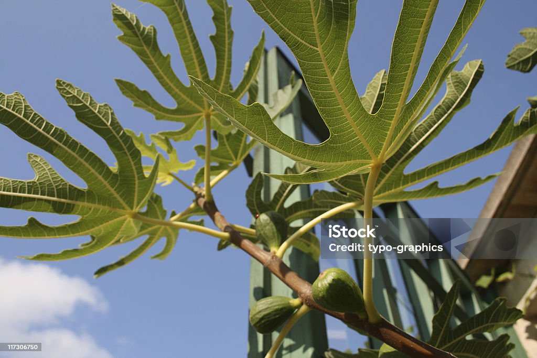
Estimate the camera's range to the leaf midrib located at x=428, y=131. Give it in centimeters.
Approximately 40.6 cm
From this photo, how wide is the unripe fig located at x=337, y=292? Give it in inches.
Approximately 1.0 in
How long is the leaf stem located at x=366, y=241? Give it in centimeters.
Approximately 10.4 cm
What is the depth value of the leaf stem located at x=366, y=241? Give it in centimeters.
Approximately 34.0 cm
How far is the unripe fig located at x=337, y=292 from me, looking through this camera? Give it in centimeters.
Approximately 31.3 cm
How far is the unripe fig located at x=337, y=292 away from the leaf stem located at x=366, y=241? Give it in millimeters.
Approximately 44 mm
